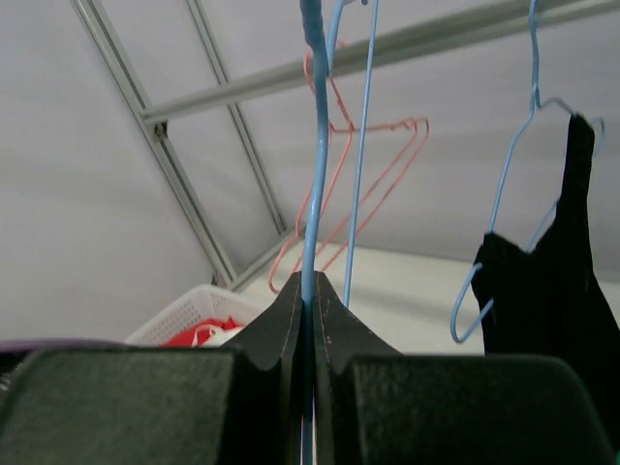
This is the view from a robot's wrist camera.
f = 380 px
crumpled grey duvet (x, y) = Can't see any crumpled grey duvet.
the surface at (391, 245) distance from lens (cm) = 98.7
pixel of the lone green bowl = Can't see any lone green bowl.
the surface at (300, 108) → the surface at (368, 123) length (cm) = 18.9
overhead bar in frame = Yes.
